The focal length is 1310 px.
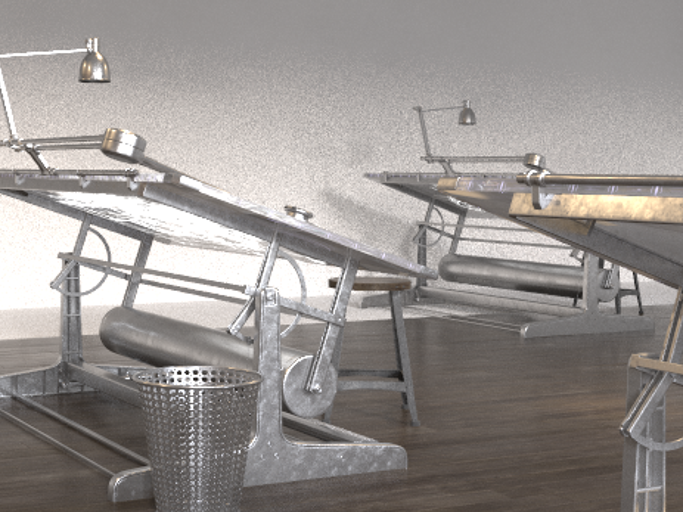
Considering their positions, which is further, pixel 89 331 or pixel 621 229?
pixel 89 331

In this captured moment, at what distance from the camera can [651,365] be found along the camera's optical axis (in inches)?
95.3

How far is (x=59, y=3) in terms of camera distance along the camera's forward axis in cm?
858

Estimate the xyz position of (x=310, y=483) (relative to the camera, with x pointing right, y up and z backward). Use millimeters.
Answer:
(-93, -672, -3869)

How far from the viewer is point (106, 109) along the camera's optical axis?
8.80 m

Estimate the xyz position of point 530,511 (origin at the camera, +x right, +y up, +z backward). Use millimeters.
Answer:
(514, -698, -3612)

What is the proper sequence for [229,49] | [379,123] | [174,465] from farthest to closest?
1. [379,123]
2. [229,49]
3. [174,465]

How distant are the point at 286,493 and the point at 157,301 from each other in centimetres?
548

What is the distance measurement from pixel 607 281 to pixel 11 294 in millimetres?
3816

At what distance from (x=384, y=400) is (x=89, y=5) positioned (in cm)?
449

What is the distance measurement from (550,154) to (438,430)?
253 inches

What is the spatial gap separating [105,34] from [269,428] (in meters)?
5.50

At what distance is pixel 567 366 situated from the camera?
6.33 m

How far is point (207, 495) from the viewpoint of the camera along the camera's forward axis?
3.62 m

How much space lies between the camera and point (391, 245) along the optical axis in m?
10.1

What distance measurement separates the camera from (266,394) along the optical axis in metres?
3.82

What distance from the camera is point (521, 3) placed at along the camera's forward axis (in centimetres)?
1057

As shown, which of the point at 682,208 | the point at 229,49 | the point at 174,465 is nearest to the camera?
the point at 682,208

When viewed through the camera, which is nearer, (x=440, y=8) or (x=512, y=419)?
(x=512, y=419)

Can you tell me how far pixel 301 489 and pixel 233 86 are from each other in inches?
230

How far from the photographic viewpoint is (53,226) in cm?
866

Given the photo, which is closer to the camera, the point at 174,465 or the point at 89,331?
the point at 174,465

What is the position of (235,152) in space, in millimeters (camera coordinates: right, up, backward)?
(-763, 740, -9331)
